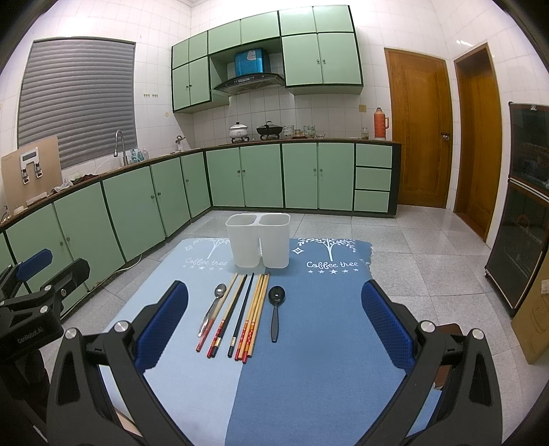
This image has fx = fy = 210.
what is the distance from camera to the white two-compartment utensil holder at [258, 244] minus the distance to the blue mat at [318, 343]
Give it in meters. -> It's 0.21 m farther away.
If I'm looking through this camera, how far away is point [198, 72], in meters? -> The camera is 1.96 m from point [198, 72].
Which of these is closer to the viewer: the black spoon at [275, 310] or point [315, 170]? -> The black spoon at [275, 310] is nearer.
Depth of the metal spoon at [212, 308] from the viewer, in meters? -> Estimated at 0.40 m.
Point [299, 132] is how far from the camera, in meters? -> It's 2.07 m away.
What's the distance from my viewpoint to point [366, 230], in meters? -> Maybe 1.78 m.
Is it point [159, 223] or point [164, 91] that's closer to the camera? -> Point [159, 223] is the nearer one.
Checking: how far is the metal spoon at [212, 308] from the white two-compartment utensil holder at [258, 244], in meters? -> It comes to 0.19 m.
